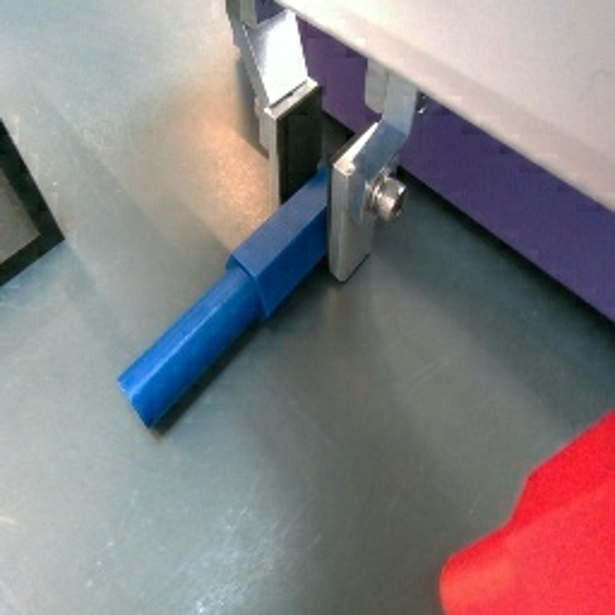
Depth ordering question: the spot at pixel (241, 164) in front of the spot at pixel (407, 289) relative to the camera? Answer: Nope.
Give an estimate of the distance between the spot at pixel (342, 27) and the spot at pixel (159, 419). No need to be exact. Answer: The spot at pixel (342, 27) and the spot at pixel (159, 419) are 4 inches apart.
Is the spot at pixel (342, 27) farther from the camera than the spot at pixel (159, 419)? Answer: Nope.
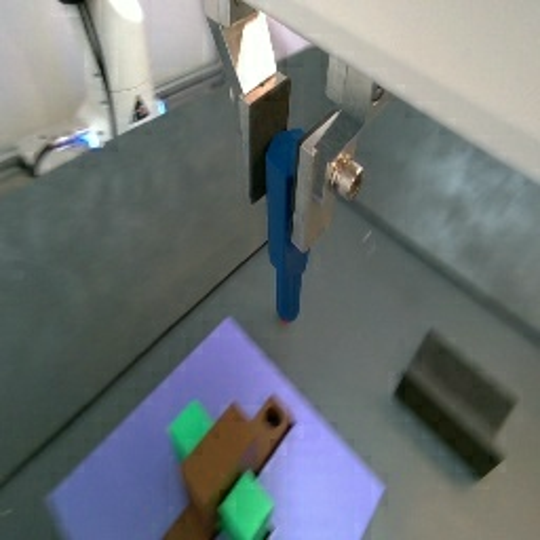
Depth ordering question: the spot at pixel (403, 211) in front of the spot at pixel (22, 43) relative to the camera? Answer: Yep.
Give an estimate of the distance between the spot at pixel (146, 102) and the spot at pixel (412, 456). No need to be exact. Answer: The spot at pixel (146, 102) and the spot at pixel (412, 456) are 23 inches apart.
Is the spot at pixel (306, 346) farther from the camera than the spot at pixel (146, 102)? Answer: Nope.
